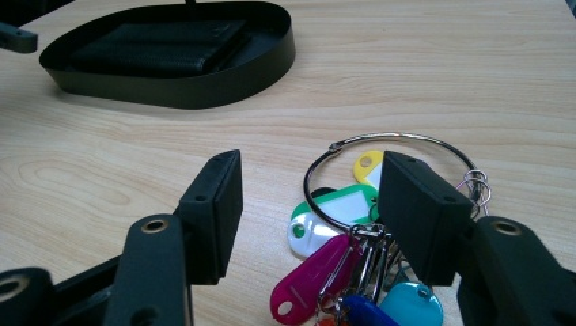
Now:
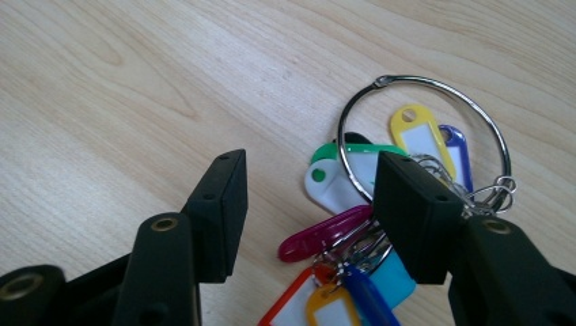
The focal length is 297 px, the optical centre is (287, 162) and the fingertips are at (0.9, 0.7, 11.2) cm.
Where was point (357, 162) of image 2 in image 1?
[330, 207]
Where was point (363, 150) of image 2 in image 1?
[333, 197]
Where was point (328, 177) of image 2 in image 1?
[307, 230]
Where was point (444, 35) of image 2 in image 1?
[376, 106]
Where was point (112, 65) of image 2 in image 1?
[122, 205]
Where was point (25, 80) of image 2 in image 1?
[56, 235]
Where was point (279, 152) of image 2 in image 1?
[261, 227]
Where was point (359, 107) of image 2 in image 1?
[322, 172]
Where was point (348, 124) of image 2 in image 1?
[314, 186]
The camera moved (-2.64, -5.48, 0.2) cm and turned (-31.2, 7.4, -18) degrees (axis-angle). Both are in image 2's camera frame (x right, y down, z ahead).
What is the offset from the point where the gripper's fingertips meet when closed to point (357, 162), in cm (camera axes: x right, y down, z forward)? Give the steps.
Match in image 1: (330, 207)
Lens distortion: small
Corrected for the turn = (330, 207) rotated by (31.2, -7.4, 18) degrees = (302, 47)
Disparity in y = 47 − 162 = -115 px
Pixels from centre = 47 − 162 = -115 px
Depth = (focal length × move down − pixels from centre × move ahead) ÷ disparity = (297 × (-5.48) − (-115) × 0.2) ÷ (-115) = (-1627.56 − (-23)) ÷ (-115) = -1604.56 ÷ (-115) = 14.0 cm
Right of the camera = (x − centre x) × depth ÷ focal length = (357 − 287) × 14.0 ÷ 297 = 3.3 cm
Down from the camera = (y − centre y) × depth ÷ focal length = (162 − 162) × 14.0 ÷ 297 = 0.0 cm
Offset = (right, down, depth) − fingertips = (3.3, 0.0, 14.0) − (0.9, 0.7, 11.2) = (2.4, -0.7, 2.8) cm
Is that point where the fingertips would close? no
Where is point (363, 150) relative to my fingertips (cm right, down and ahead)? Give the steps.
Match in image 1: (333, 197)
Lens distortion: small
Corrected for the turn = (333, 197) rotated by (31.2, -7.4, 18) degrees = (309, 38)
Disparity in y = 38 − 150 = -112 px
Pixels from centre = 38 − 162 = -124 px
Depth = (focal length × move down − pixels from centre × move ahead) ÷ disparity = (297 × (-5.48) − (-124) × 0.2) ÷ (-112) = (-1627.56 − (-24.8)) ÷ (-112) = -1602.76 ÷ (-112) = 14.3 cm
Right of the camera = (x − centre x) × depth ÷ focal length = (363 − 287) × 14.3 ÷ 297 = 3.7 cm
Down from the camera = (y − centre y) × depth ÷ focal length = (150 − 162) × 14.3 ÷ 297 = -0.6 cm
Offset = (right, down, depth) − fingertips = (3.7, -0.6, 14.3) − (0.9, 0.7, 11.2) = (2.8, -1.3, 3.1) cm
Is that point where the fingertips would close? no
